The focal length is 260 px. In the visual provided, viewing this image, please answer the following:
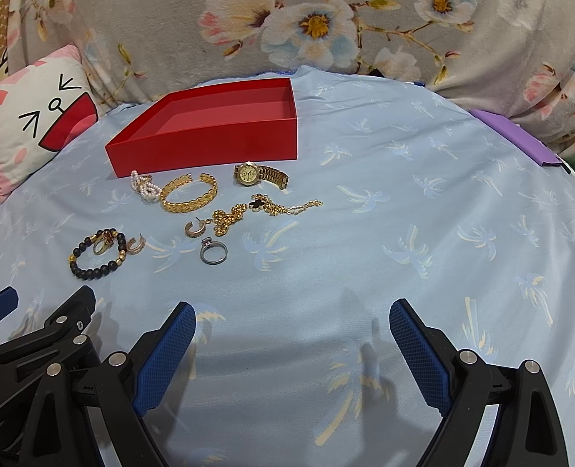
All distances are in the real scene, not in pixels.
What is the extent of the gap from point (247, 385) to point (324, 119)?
36.8 cm

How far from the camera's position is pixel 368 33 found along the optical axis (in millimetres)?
437

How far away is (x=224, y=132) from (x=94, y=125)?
0.463 meters

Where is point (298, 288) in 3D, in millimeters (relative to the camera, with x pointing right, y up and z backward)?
(7, -35, -160)

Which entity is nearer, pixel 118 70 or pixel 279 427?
pixel 279 427

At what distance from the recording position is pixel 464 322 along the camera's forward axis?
0.130 m

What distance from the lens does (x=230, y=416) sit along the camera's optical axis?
0.104 metres

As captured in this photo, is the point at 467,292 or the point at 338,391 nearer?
the point at 338,391

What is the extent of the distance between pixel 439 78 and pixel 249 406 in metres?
0.726

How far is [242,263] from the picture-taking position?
17.6 centimetres

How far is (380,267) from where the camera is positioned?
0.552 feet

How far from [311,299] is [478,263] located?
0.137 meters

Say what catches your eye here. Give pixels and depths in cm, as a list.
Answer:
- empty red box [209,146]: 26.5 cm

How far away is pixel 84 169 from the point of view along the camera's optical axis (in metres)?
0.325

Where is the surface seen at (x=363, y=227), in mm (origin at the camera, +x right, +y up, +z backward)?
(60, 5, -198)

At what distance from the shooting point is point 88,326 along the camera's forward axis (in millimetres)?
136

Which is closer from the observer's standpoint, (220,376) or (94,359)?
(94,359)

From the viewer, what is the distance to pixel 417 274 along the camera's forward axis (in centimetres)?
16.2
